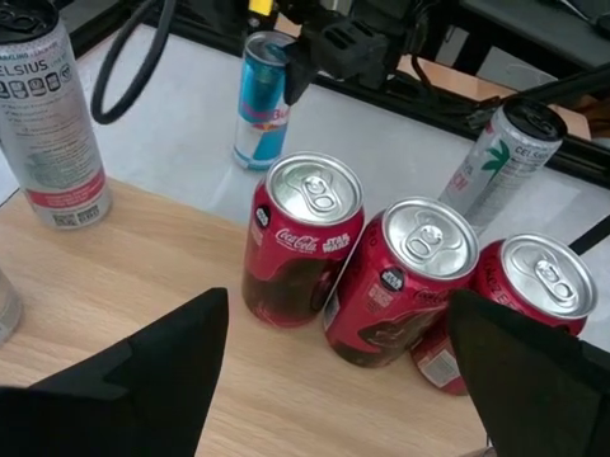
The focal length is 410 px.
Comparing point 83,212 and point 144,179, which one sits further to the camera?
point 144,179

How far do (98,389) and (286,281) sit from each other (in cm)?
18.8

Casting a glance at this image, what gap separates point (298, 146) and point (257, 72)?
0.144m

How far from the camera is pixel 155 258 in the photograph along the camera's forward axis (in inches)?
12.46

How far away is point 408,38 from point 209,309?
505 mm

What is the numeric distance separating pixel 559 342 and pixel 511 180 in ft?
1.038

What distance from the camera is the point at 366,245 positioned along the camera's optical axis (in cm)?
22.3

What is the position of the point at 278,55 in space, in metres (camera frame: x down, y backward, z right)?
(-0.152, -0.361, -0.023)

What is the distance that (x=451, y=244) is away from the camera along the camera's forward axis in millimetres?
218

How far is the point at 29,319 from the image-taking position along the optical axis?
0.884 ft

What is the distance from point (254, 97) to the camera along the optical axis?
382 millimetres

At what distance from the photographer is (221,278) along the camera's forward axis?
31.7cm

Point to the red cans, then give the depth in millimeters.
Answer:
(304, 235), 214 millimeters

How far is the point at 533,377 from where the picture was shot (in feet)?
0.239

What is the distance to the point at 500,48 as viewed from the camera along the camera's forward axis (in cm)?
76.5

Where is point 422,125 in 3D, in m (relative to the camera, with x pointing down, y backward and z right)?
(-0.144, -0.576, 0.163)

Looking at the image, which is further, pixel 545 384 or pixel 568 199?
pixel 568 199

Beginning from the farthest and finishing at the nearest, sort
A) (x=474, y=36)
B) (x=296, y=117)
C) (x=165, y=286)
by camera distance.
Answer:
(x=474, y=36) → (x=296, y=117) → (x=165, y=286)
